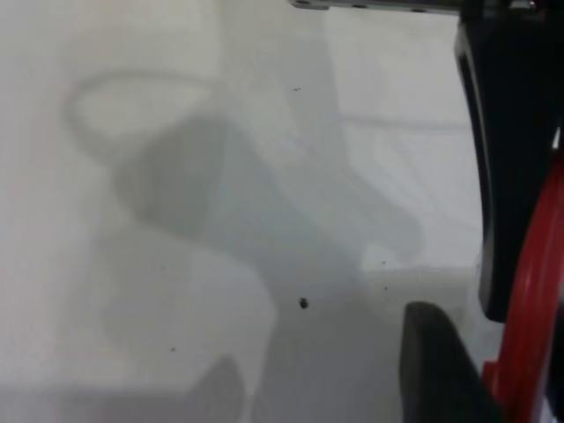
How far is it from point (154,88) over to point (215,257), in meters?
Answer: ~0.088 m
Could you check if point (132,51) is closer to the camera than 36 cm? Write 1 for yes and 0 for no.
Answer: 1
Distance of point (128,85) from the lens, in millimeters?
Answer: Roughly 255 mm from the viewpoint.
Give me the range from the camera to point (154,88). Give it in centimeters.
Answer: Its depth is about 26.0 cm.
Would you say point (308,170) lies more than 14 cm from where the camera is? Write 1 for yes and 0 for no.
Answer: 1
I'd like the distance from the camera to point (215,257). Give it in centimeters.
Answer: Roughly 23.9 cm.
